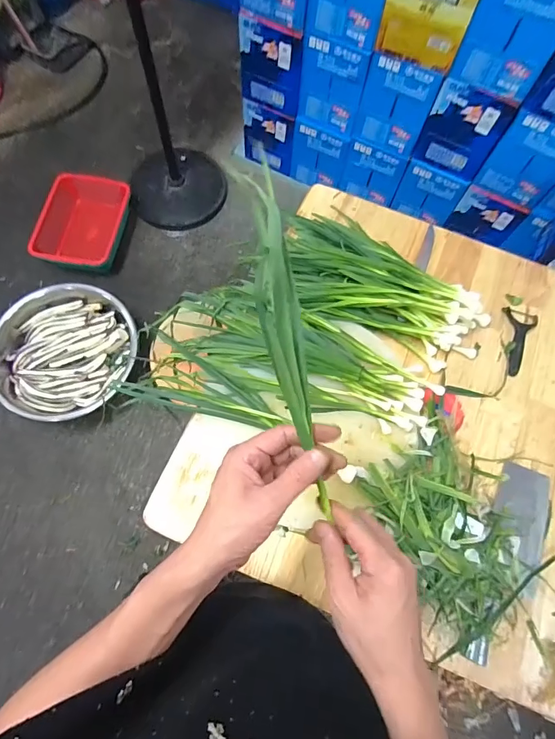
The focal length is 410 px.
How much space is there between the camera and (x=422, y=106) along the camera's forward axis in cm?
128.7

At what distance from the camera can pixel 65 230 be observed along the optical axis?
1577 mm

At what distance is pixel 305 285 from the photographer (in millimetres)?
743

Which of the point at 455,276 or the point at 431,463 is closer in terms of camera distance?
the point at 431,463

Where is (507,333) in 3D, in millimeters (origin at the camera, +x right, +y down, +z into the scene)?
(449, -70, 794)

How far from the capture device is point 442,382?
76.0 cm

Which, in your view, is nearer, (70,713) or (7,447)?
(70,713)

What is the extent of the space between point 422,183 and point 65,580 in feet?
6.020

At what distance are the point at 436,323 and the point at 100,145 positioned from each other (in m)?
1.626

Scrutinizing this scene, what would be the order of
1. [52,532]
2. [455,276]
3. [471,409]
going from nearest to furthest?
[471,409]
[455,276]
[52,532]

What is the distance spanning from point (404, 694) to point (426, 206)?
1618mm

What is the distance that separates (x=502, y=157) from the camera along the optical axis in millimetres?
1309

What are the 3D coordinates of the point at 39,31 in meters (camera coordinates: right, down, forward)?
(-1.084, -1.540, 1.859)

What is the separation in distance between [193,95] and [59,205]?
94.7 cm

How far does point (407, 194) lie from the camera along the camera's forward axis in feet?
5.169

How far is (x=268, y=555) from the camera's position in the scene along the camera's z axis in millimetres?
656

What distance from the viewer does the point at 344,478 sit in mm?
647

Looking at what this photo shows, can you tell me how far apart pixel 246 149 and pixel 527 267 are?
1328 millimetres

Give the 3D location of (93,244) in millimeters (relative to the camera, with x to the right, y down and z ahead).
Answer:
(-697, -474, 1543)

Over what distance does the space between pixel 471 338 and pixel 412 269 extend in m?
0.198

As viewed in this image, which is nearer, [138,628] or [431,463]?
[138,628]

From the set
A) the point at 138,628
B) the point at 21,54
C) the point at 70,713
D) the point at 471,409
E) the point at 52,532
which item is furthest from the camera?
the point at 21,54

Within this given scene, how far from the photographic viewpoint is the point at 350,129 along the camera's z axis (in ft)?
4.780
